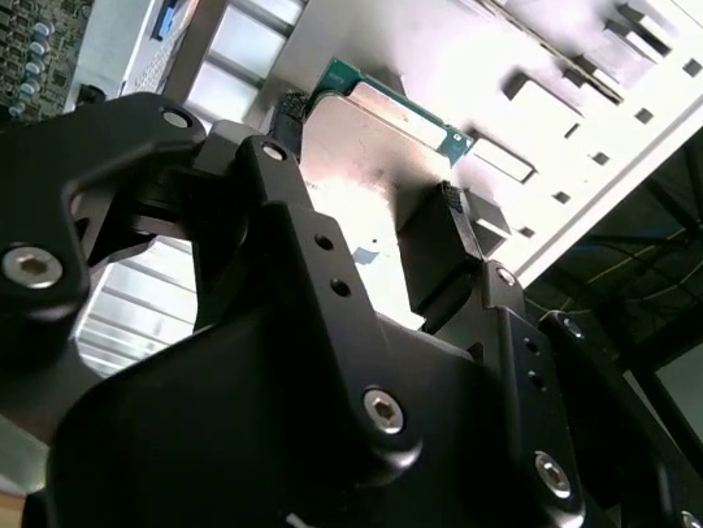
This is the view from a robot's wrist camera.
**Question:** How far apart, point to point, are point <322, 200> and point <79, 143>?
(A) 79 mm (B) 40 mm
**Answer:** A

**Question:** Point <376, 453> from point <183, 516>, distance?
(A) 11 mm (B) 5 mm (C) 23 mm
**Answer:** C

**Question:** Say how far point <373, 393> is from point <404, 12>.
(A) 730 mm (B) 197 mm (C) 471 mm (D) 305 mm
**Answer:** D

**Question:** Depth estimate for point <404, 12>, please.
(A) 89 mm (B) 168 mm (C) 318 mm (D) 604 mm
**Answer:** C

